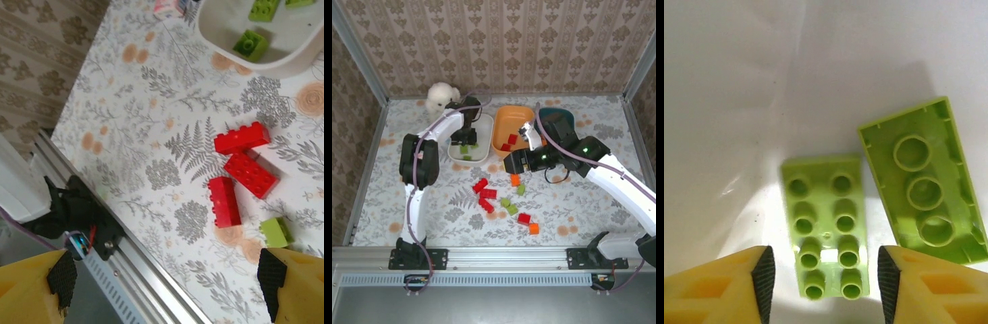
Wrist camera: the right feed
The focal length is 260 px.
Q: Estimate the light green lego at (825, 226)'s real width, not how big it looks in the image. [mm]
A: 32 millimetres
